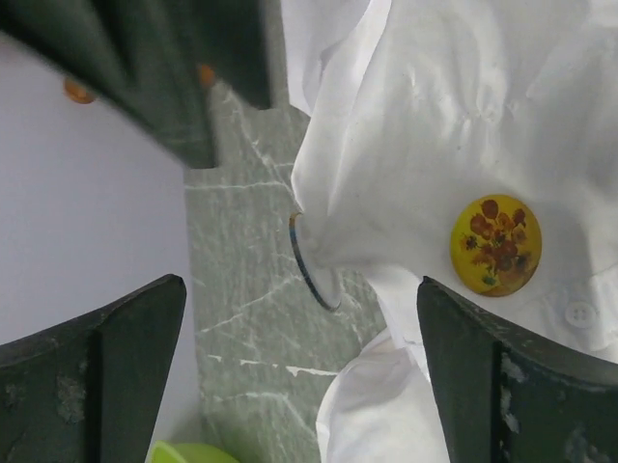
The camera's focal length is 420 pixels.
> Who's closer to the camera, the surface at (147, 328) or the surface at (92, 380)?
The surface at (92, 380)
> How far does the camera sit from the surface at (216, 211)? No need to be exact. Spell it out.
Five hundred ninety-four millimetres
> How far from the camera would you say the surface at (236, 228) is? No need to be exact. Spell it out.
Five hundred forty-four millimetres
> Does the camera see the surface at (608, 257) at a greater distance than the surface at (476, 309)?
Yes
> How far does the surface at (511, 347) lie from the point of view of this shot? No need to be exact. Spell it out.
Eighty-two millimetres
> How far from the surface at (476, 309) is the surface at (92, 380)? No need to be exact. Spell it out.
Ninety-four millimetres
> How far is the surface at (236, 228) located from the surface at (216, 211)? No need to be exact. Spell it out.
Sixty-six millimetres
